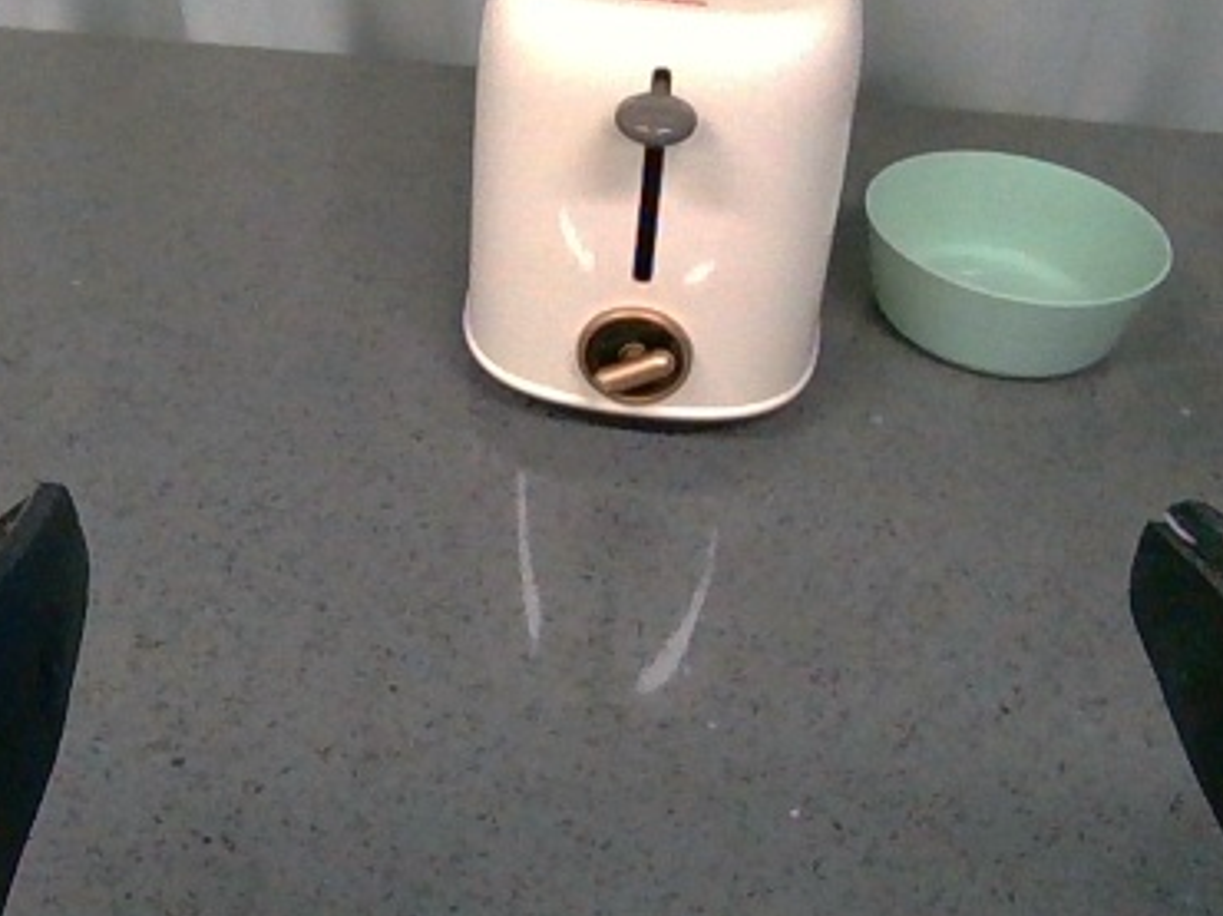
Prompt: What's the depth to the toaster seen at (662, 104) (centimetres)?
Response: Roughly 39.1 centimetres from the viewpoint.

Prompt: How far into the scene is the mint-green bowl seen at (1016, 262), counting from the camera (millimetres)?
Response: 586 millimetres.

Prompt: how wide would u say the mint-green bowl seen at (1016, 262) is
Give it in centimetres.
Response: It measures about 11.6 centimetres.

